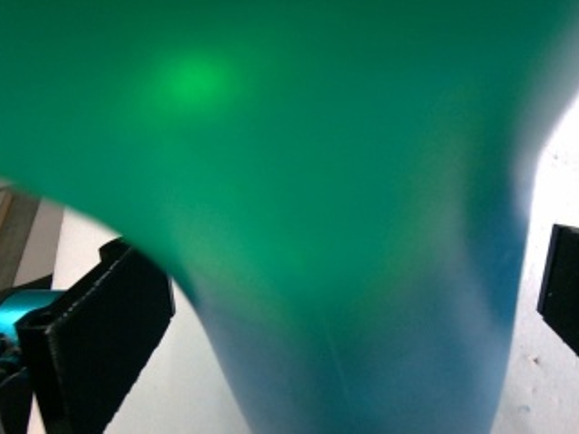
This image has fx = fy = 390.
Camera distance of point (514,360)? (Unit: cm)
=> Approximately 12.5 centimeters.
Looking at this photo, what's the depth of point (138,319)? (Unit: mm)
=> Maybe 86 millimeters.
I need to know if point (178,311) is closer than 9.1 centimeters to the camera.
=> no
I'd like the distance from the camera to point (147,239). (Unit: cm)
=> Its depth is about 9.4 centimeters.
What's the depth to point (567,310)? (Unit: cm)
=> Somewhere near 8.4 centimeters.
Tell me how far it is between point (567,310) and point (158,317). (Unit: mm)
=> I get 94 millimeters.
